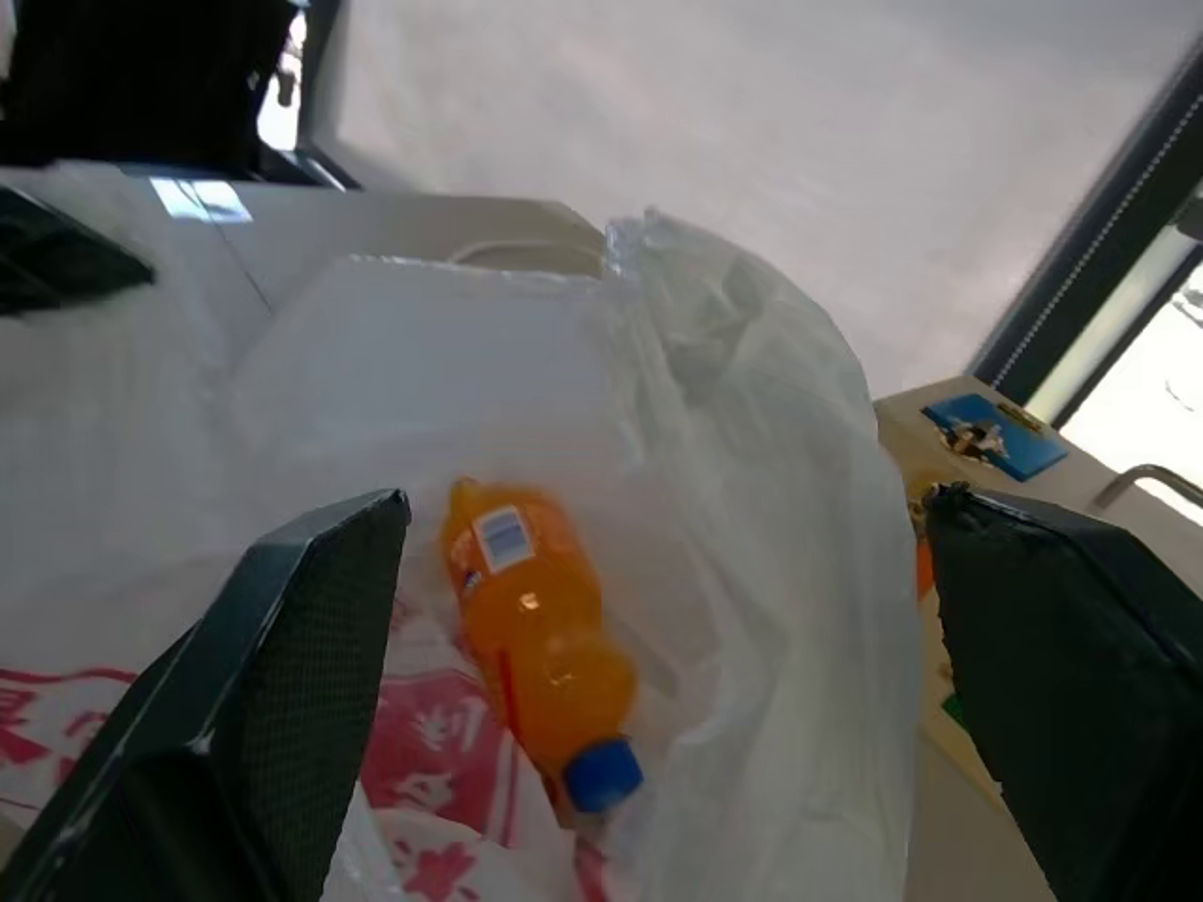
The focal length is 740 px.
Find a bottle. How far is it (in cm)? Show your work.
Location: (534, 639)
Opposite edges: (480, 481), (608, 808)
Size in pixels = √((608 - 480)² + (808 - 481)²) = 351 px
Real size ≈ 12.9 cm
Distance = focal length × real size / size in pixels = 740 × 12.9 / 351 = 27.2 cm
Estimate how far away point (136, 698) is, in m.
0.06
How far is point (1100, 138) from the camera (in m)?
0.64
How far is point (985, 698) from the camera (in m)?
0.09
